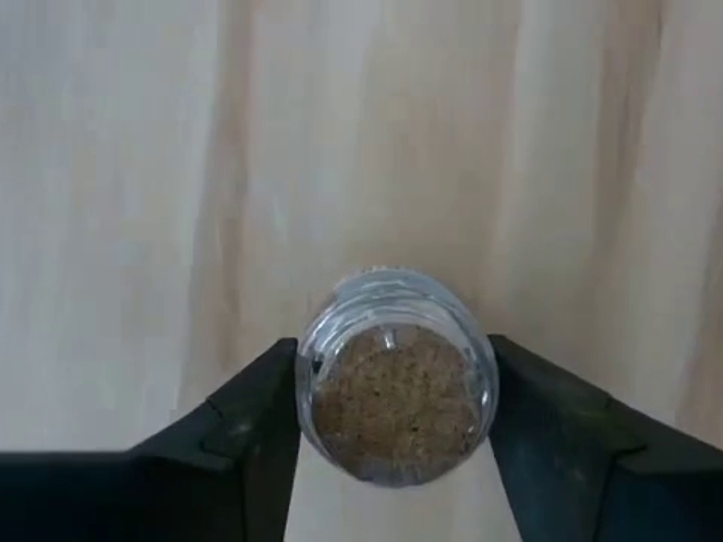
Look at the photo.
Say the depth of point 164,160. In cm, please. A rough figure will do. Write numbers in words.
fourteen centimetres
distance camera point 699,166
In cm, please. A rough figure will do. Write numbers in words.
fourteen centimetres
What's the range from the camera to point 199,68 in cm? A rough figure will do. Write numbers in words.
fourteen centimetres
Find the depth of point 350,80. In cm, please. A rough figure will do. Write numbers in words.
fourteen centimetres
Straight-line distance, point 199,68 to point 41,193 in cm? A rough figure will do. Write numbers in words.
six centimetres
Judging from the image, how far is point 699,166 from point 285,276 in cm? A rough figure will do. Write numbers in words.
twelve centimetres
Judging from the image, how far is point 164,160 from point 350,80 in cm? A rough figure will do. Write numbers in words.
six centimetres
